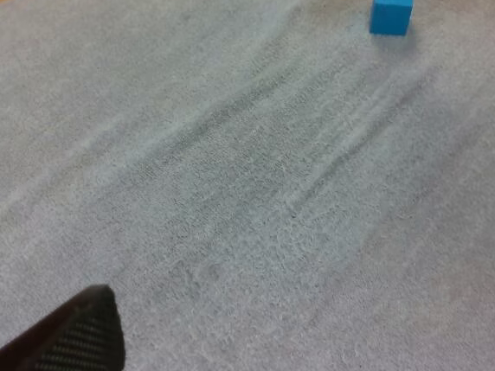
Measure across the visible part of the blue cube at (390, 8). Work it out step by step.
Physical size ≈ 3.9 cm
Opposite edges: (372, 7), (412, 10)
Apparent size = √((412 − 372)² + (10 − 7)²) = 40 px
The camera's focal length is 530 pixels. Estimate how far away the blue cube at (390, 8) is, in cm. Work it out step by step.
Distance from the camera = focal length × physical size ÷ apparent size = 530 × 3.9 ÷ 40 = 51.7 cm
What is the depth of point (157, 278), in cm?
39.8
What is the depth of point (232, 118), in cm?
49.3
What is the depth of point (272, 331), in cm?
37.5
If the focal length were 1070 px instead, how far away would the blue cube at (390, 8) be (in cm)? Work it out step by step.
Distance from the camera = focal length × physical size ÷ apparent size = 1070 × 3.9 ÷ 40 = 104.3 cm
